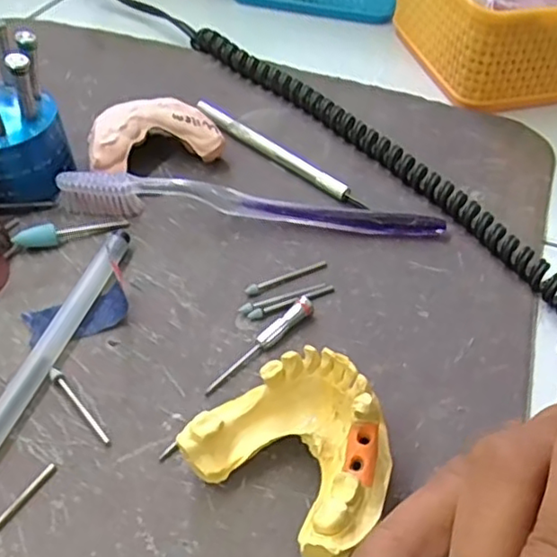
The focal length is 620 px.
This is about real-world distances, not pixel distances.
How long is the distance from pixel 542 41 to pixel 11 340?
1.092 feet

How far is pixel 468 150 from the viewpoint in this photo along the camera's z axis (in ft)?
1.208

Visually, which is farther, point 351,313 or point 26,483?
point 351,313

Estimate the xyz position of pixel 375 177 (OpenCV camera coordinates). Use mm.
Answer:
(54, -56, 350)

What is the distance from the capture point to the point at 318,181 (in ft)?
1.116

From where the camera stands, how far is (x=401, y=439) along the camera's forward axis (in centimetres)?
23.3

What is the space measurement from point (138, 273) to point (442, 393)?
0.485 feet

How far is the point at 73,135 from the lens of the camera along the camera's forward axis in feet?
1.280

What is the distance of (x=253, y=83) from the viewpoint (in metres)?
0.412

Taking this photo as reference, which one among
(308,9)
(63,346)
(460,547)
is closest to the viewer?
(460,547)

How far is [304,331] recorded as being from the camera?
271mm

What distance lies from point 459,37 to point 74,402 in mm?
301

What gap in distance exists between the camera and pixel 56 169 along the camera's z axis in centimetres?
32.7

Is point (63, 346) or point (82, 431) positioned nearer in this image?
point (82, 431)

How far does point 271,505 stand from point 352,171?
201 mm

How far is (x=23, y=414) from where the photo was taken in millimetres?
246

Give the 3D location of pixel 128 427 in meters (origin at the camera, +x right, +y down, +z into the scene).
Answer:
(-0.056, 0.056, 0.241)

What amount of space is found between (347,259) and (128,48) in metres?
0.239

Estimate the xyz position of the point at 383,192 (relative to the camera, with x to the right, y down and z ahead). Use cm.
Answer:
(5.8, -4.6, 34.1)

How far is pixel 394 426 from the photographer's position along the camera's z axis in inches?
9.36

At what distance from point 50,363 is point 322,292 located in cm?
11.6

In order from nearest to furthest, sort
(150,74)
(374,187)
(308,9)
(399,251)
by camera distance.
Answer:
1. (399,251)
2. (374,187)
3. (150,74)
4. (308,9)

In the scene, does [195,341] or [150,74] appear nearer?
[195,341]
